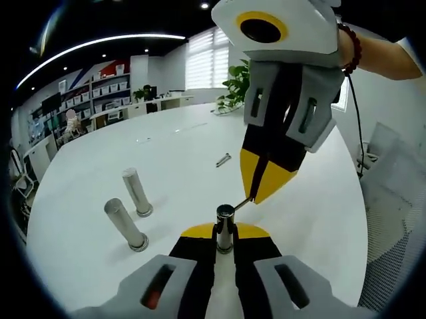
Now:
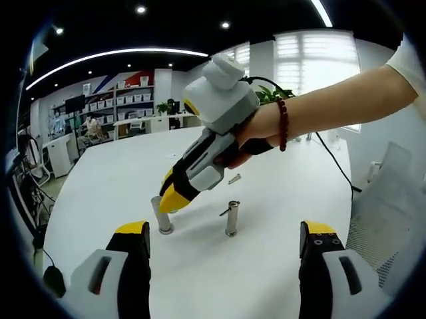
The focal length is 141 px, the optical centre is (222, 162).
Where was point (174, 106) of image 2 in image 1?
[151, 91]
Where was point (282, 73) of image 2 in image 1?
hidden
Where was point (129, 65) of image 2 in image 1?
[104, 55]
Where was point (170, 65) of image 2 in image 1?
[146, 51]
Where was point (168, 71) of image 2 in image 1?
[144, 57]
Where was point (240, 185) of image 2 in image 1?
[231, 168]
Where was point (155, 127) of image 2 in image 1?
[132, 114]
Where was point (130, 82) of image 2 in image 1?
[106, 72]
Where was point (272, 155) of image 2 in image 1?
hidden
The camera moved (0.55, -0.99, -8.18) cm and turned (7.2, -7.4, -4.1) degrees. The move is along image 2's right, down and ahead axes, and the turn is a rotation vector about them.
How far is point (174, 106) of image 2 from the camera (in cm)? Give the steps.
In image 1: (151, 91)
Lens distortion: too large to triangulate
Estimated depth ≈ 341.3 cm
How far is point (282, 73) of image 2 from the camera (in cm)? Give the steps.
In image 1: hidden, so can't triangulate
Estimated depth ≈ 220.7 cm
